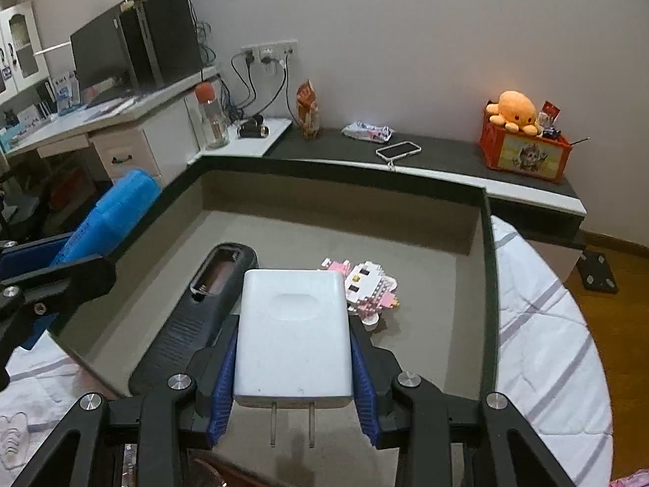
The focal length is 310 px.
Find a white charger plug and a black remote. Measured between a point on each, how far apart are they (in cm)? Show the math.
White charger plug: pixel (294, 330), depth ≈ 10.1 cm
Black remote: pixel (197, 319), depth ≈ 20.4 cm
Difference across the image ≈ 7.1 cm
Depth difference = 20.4 − 10.1 = 10.3 cm
Straight-line distance = √(difference across the image² + depth difference²) = √(7.1² + 10.3²) = 12.5 cm
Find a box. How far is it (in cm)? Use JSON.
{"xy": [487, 284], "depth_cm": 15.8}
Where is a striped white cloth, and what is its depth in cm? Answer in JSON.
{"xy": [544, 345], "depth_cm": 15.6}
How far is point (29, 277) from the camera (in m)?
0.085
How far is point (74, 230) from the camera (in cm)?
170.3
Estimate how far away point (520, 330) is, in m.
0.170
